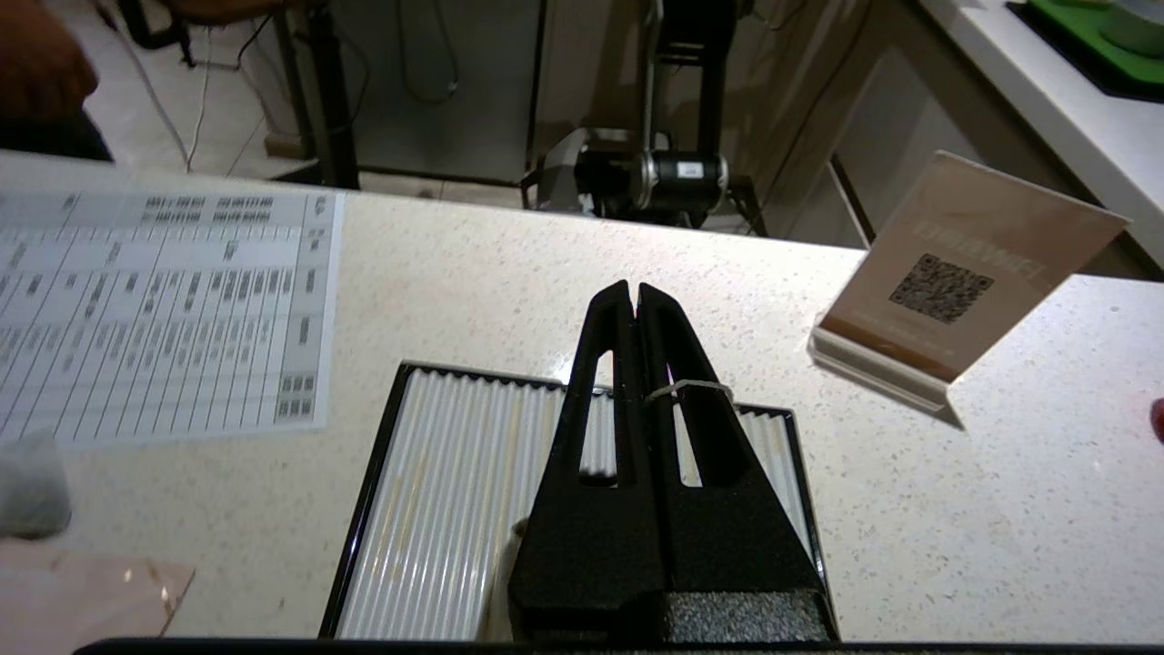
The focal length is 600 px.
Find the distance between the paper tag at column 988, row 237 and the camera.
0.34 m.
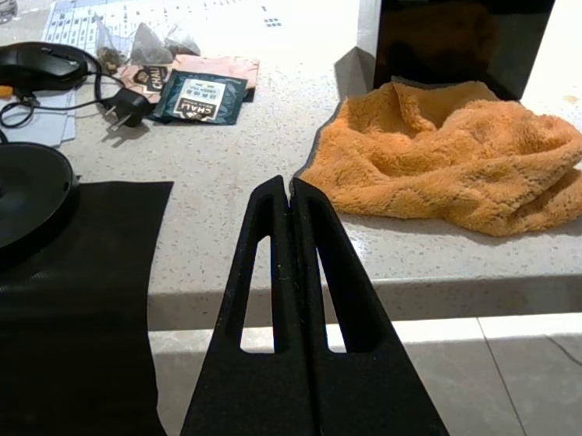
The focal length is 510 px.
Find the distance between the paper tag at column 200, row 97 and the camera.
0.45 m.
